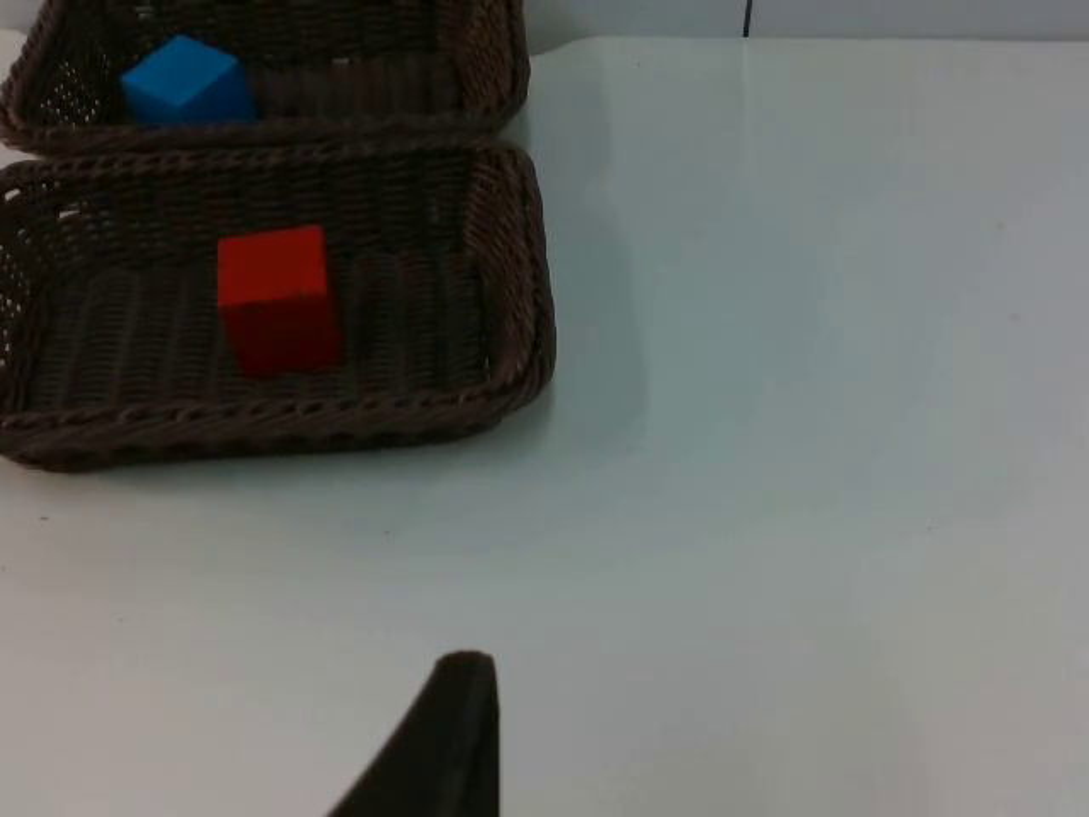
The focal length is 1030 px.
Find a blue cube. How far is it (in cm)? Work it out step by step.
Pixel: (188, 84)
Edge pixels: (123, 79), (245, 79)
Size in pixels = 245 − 123 = 122 px
Physical size ≈ 6.5 cm
Depth = focal length × physical size ÷ size in pixels = 1030 × 6.5 ÷ 122 = 54.9 cm
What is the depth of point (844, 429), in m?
0.492
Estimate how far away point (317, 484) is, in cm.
48.1
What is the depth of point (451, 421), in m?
0.437
